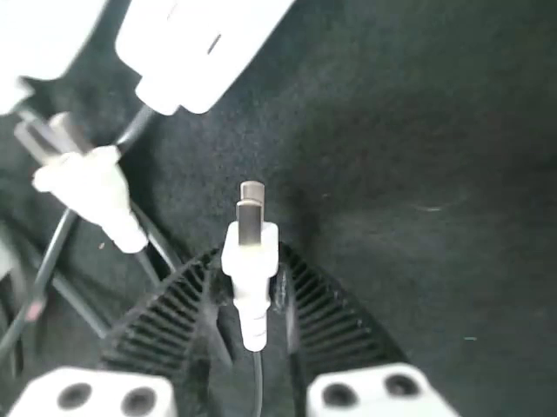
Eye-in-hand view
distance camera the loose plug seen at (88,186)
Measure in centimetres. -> 11.9 centimetres
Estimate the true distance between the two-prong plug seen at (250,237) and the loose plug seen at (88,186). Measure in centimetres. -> 5.2 centimetres
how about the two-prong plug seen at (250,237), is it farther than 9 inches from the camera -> no
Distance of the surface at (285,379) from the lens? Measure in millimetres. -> 176 millimetres
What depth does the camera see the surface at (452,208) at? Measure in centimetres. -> 13.6 centimetres
